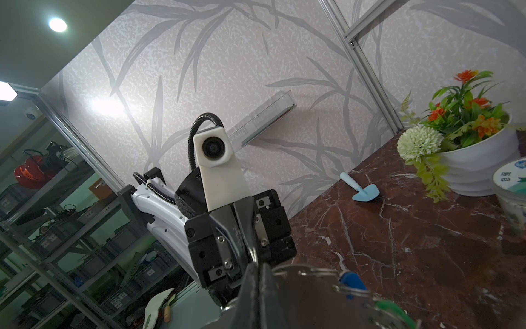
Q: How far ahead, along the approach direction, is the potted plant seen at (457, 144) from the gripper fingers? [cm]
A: 24.1 cm.
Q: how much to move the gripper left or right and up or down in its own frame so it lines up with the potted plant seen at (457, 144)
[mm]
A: 358 mm to the right; 27 mm down.
